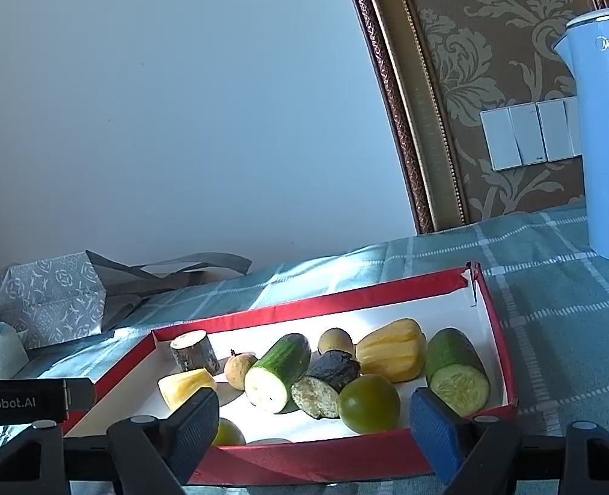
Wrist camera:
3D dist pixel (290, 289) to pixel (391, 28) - 15.5 inches.
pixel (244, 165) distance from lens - 30.5 inches.
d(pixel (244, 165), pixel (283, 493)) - 24.9 inches.
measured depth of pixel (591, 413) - 7.5 inches.
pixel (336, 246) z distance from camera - 30.5 inches.
